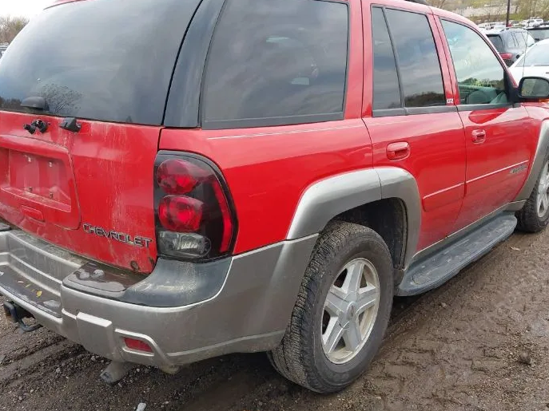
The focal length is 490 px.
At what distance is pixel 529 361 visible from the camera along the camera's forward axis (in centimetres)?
282

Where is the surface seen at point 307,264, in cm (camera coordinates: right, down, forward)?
(14, 26, 214)

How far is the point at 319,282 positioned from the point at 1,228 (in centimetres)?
162

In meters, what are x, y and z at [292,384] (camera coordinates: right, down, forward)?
(0.09, 0.95, 2.63)

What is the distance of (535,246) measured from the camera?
4.51 metres

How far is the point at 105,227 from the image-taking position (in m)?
1.95

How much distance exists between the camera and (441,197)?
301cm

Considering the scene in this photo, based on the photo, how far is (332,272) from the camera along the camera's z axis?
7.44 ft

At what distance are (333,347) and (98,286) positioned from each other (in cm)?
120

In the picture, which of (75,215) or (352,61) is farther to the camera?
(352,61)

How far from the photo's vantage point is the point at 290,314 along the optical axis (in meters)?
2.14

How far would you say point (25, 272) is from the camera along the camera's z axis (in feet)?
7.55

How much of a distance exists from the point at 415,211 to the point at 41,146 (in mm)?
1941

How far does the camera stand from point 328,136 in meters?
2.21

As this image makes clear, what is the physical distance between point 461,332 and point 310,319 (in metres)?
1.39

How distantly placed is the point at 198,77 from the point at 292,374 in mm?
1411

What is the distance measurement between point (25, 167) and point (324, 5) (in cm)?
161

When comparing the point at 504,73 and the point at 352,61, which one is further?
the point at 504,73

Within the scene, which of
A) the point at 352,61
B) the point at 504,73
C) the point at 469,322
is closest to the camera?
the point at 352,61

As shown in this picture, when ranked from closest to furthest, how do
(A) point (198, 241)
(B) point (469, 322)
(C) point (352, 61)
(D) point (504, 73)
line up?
(A) point (198, 241), (C) point (352, 61), (B) point (469, 322), (D) point (504, 73)

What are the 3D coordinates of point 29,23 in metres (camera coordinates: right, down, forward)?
(-1.36, -1.01, 2.66)

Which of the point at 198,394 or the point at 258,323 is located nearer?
the point at 258,323

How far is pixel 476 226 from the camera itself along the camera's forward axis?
12.4ft
